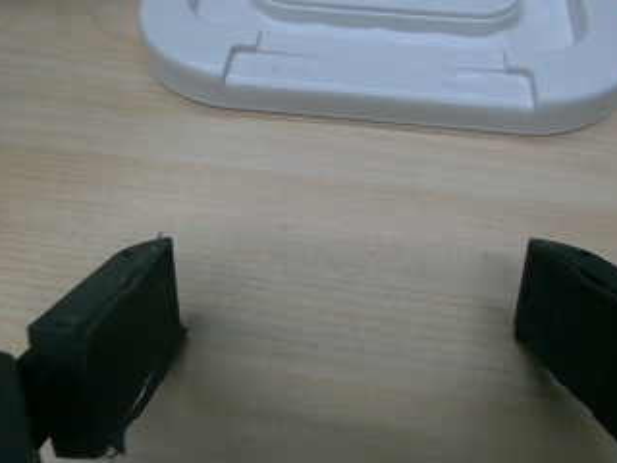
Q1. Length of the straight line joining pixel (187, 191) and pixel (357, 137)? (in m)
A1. 0.053 meters

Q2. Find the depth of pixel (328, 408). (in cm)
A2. 9.1 centimeters

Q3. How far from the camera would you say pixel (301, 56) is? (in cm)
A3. 13.1 centimeters

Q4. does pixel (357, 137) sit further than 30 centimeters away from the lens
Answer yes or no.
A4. no

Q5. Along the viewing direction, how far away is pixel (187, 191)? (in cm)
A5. 12.0 centimeters

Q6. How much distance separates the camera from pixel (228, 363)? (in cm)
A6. 9.6 centimeters

